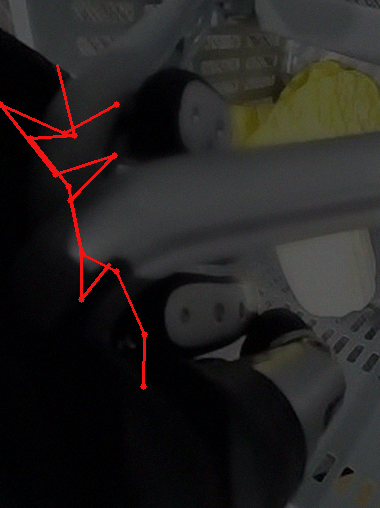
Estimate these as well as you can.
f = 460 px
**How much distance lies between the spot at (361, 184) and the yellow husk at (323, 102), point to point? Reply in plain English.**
From the spot at (361, 184) to the yellow husk at (323, 102) it is 0.234 m.

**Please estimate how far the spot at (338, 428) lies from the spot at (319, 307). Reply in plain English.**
In the real scene, the spot at (338, 428) and the spot at (319, 307) are separated by 0.089 m, point to point.

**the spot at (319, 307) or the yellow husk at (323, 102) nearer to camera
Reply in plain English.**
Of the spot at (319, 307) and the yellow husk at (323, 102), the shallower in depth is the yellow husk at (323, 102).

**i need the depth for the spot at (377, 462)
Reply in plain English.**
In camera coordinates, the spot at (377, 462) has a depth of 0.255 m.

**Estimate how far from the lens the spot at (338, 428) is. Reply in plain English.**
The spot at (338, 428) has a depth from the camera of 0.266 m.

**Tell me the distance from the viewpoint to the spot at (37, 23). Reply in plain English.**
Judging by eye, the spot at (37, 23) is 0.248 m from the camera.

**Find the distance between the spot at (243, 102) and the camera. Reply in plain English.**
The z-distance from the camera to the spot at (243, 102) is 0.274 m.

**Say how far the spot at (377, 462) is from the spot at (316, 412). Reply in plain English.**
As the crow flies, the spot at (377, 462) to the spot at (316, 412) is 0.210 m.

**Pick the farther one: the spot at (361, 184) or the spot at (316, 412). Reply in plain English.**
Checking the spot at (361, 184) against the spot at (316, 412), the farther from the camera turns out to be the spot at (316, 412).

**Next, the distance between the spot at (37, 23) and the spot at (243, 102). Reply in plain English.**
The estimated distance from the spot at (243, 102) to the spot at (37, 23) is 0.107 m.

